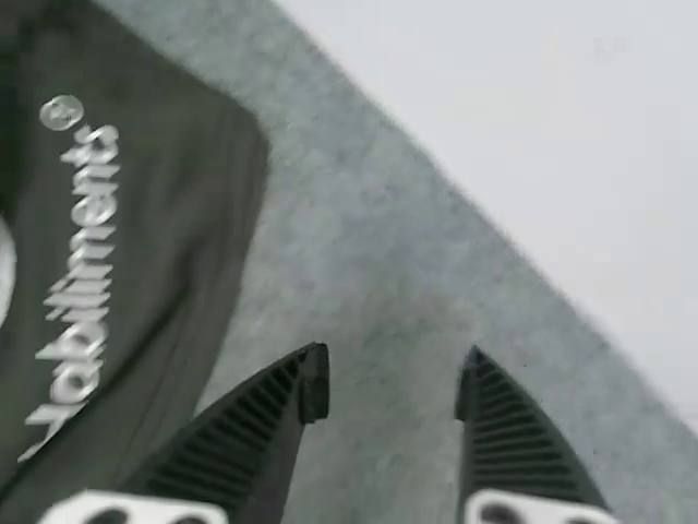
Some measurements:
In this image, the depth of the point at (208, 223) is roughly 23 centimetres.
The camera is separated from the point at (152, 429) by 21 centimetres.
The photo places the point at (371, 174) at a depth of 29 centimetres.
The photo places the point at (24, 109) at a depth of 20 centimetres.
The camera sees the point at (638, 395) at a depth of 39 centimetres.
